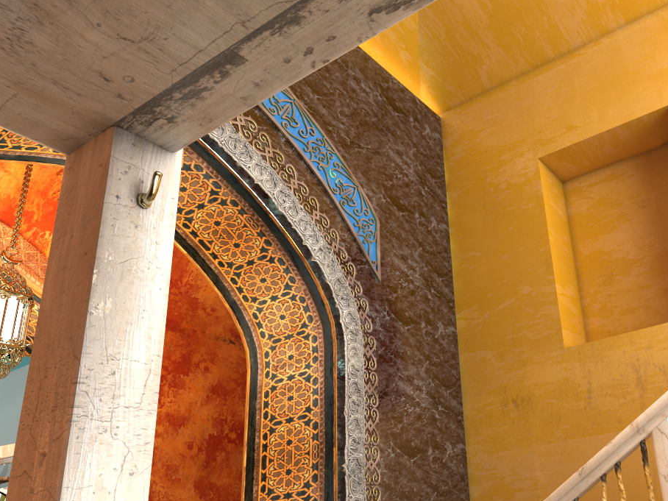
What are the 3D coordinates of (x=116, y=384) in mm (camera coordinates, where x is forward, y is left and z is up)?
(1742, 534, -345)

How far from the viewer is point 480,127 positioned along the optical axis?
315 inches

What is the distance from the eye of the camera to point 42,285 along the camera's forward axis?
7.38 metres

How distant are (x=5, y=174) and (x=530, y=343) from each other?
5.55 m

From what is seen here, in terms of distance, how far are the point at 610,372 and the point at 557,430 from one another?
80 cm

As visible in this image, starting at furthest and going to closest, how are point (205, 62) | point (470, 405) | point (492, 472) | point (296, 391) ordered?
point (470, 405) > point (492, 472) > point (296, 391) > point (205, 62)

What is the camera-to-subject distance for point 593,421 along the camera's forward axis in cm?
573

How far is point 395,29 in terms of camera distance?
754 centimetres

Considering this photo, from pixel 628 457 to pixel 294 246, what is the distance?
3684 mm

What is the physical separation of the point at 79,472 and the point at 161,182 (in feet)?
2.79

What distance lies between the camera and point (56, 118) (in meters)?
1.98

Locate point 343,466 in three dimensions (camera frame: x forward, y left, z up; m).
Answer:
(5.22, -0.10, -1.80)

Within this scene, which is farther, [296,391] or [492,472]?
[492,472]

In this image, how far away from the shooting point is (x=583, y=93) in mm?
7090

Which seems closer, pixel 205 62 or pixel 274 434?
pixel 205 62

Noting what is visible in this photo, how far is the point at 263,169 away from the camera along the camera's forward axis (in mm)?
5506

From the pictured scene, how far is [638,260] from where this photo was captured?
6.66 m

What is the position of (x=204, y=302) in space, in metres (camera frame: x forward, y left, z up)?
(8.80, 1.64, -0.70)

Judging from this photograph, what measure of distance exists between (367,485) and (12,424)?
285 inches

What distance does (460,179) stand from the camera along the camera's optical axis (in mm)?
7973

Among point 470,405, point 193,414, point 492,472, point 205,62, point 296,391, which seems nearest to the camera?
point 205,62

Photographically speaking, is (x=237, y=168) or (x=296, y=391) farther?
(x=296, y=391)

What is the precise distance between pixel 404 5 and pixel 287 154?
445 centimetres
